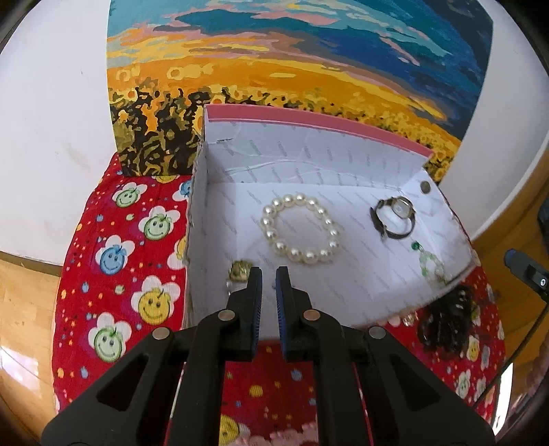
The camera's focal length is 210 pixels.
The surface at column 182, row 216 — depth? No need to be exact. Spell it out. nineteen centimetres
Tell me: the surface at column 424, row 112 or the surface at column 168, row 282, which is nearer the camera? the surface at column 168, row 282
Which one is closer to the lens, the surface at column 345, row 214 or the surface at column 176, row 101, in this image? the surface at column 176, row 101
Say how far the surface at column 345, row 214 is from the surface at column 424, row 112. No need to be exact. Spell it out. eighteen centimetres
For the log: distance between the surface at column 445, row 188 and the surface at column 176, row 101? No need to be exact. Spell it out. fifty-seven centimetres
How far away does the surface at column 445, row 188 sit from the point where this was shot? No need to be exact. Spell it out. thirty-eight centimetres
